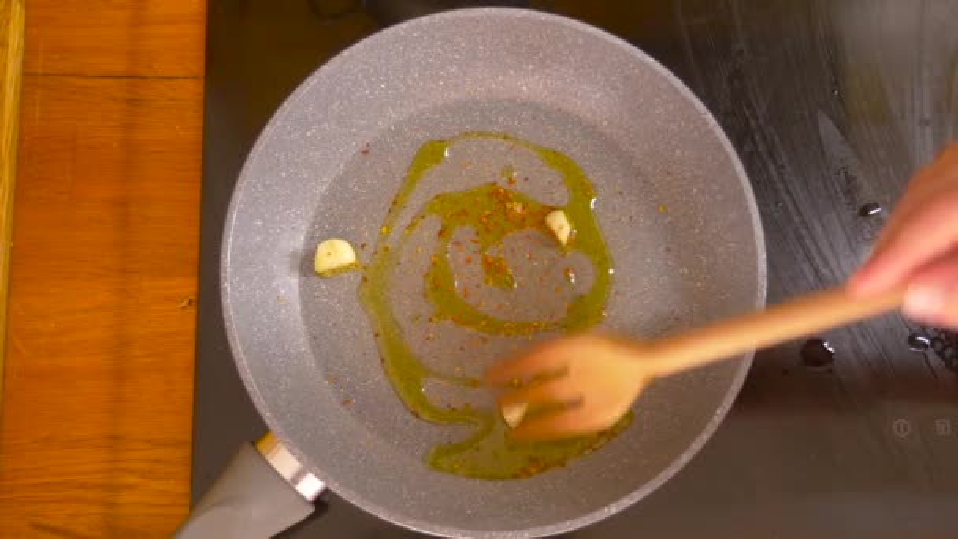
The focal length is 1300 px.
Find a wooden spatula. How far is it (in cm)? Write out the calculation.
Position in the image: (631, 364)
Edge pixels: (501, 405), (902, 292)
Span in the image = √((902 − 501)² + (405 − 292)²) = 417 px
Actual span ≈ 20.5 cm
Depth = focal length × actual span ÷ span in the image = 1300 × 20.5 ÷ 417 = 63.9 cm
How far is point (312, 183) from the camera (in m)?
0.712
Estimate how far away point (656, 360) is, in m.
0.634
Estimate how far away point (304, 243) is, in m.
0.709
